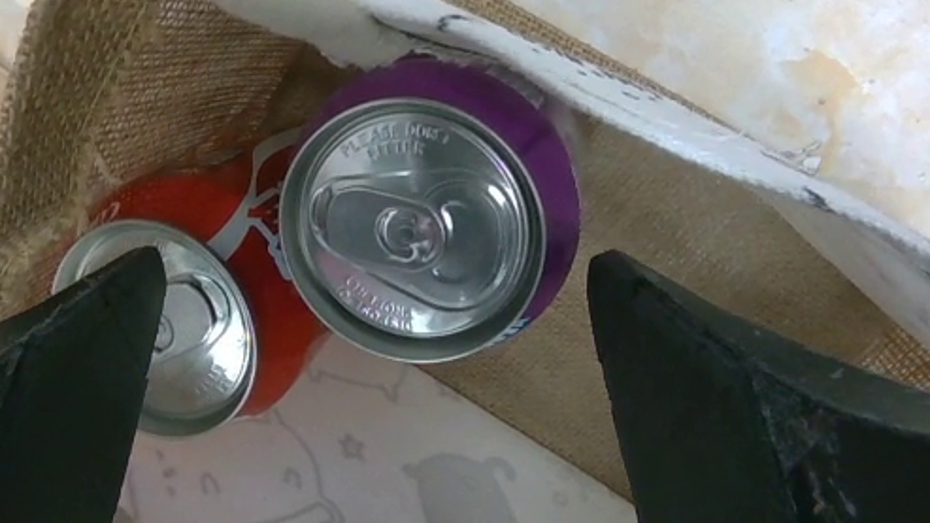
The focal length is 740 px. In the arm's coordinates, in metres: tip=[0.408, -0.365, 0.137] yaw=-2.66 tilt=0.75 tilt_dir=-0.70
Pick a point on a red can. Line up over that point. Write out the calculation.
Red can: at (225, 204)
Going straight down, the gripper lands at: (376, 271)
Offset right in the image ≈ -0.041 m
Offset up in the image ≈ 0.008 m
Image right, in the arm's axes = (cos(yaw), sin(yaw)) = (cos(-2.66), sin(-2.66)) = (-0.886, -0.463)
Image up, in the arm's axes = (-sin(yaw), cos(yaw)) = (0.463, -0.886)
Move = offset right · image right + offset up · image up = -0.041 · (-0.886, -0.463) + 0.008 · (0.463, -0.886) = (0.040, 0.012) m
Target = tip + move = (0.408, -0.365) + (0.040, 0.012) = (0.448, -0.353) m
Distance to move = √(0.040² + 0.012²) = 0.042 m
Lined up before moving (within 0.02 m)? 0.042 ≥ 0.02, so no
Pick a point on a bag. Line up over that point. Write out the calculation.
Bag: at (138, 80)
Going straight down, the gripper lands at: (376, 271)
Offset right in the image ≈ -0.047 m
Offset up in the image ≈ 0.038 m
Image right, in the arm's axes = (cos(yaw), sin(yaw)) = (cos(-2.66), sin(-2.66)) = (-0.886, -0.463)
Image up, in the arm's axes = (-sin(yaw), cos(yaw)) = (0.463, -0.886)
Move = offset right · image right + offset up · image up = -0.047 · (-0.886, -0.463) + 0.038 · (0.463, -0.886) = (0.059, -0.012) m
Target = tip + move = (0.408, -0.365) + (0.059, -0.012) = (0.467, -0.377) m
Distance to move = √(0.059² + (-0.012)²) = 0.060 m
Lined up before moving (within 0.02 m)? 0.060 ≥ 0.02, so no
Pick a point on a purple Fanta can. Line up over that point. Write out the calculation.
Purple Fanta can: at (431, 204)
Going straight down, the gripper lands at: (376, 271)
Offset right in the image ≈ 0.012 m
Offset up in the image ≈ 0.014 m
Image right, in the arm's axes = (cos(yaw), sin(yaw)) = (cos(-2.66), sin(-2.66)) = (-0.886, -0.463)
Image up, in the arm's axes = (-sin(yaw), cos(yaw)) = (0.463, -0.886)
Move = offset right · image right + offset up · image up = 0.012 · (-0.886, -0.463) + 0.014 · (0.463, -0.886) = (-0.004, -0.018) m
Target = tip + move = (0.408, -0.365) + (-0.004, -0.018) = (0.404, -0.383) m
Distance to move = √((-0.004)² + (-0.018)²) = 0.018 m
Lined up before moving (within 0.02 m)? 0.018 < 0.02, so yes
